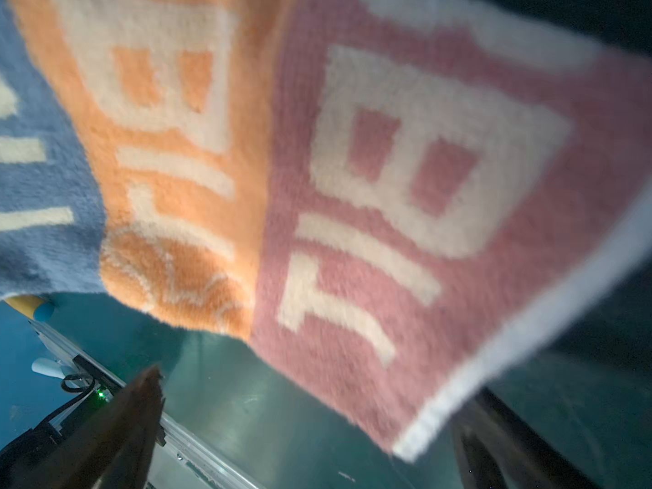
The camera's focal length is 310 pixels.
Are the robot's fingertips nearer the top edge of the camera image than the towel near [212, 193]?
no
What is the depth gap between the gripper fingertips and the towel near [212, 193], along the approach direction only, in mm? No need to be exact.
around 26 millimetres
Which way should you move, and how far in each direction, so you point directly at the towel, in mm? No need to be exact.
left: 24 millimetres / up: 50 millimetres
